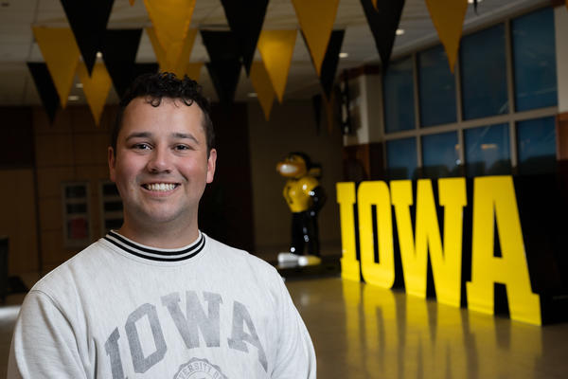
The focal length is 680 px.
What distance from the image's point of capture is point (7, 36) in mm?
6789

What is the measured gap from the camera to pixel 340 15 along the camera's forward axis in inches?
260

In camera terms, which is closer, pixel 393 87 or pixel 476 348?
pixel 476 348

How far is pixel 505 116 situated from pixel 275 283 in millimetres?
6429

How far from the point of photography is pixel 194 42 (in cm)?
739

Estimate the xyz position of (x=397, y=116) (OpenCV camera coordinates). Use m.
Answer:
(1.58, -1.02, 9.48)

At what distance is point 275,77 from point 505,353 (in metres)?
3.56

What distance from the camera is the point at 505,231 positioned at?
226 inches

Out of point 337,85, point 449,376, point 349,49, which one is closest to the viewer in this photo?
point 449,376

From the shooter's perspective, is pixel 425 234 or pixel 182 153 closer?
pixel 182 153

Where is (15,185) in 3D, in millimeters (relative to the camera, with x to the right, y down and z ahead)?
(-4724, -75, 11977)

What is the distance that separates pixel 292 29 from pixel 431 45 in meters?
2.25

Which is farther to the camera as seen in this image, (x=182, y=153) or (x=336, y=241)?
(x=336, y=241)

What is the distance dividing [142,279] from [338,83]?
10.0m

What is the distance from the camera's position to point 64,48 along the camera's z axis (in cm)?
627

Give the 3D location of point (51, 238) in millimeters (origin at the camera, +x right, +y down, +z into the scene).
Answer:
(-4171, 875, 12211)

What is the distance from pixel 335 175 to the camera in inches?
547

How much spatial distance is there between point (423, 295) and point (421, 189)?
1068mm

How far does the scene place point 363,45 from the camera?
27.1ft

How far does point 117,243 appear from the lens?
3.90ft

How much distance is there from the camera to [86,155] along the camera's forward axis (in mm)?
12438

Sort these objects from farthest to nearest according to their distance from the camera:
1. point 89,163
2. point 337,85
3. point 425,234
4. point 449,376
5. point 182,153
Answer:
point 89,163 > point 337,85 > point 425,234 > point 449,376 > point 182,153

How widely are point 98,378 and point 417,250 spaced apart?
6.09 meters
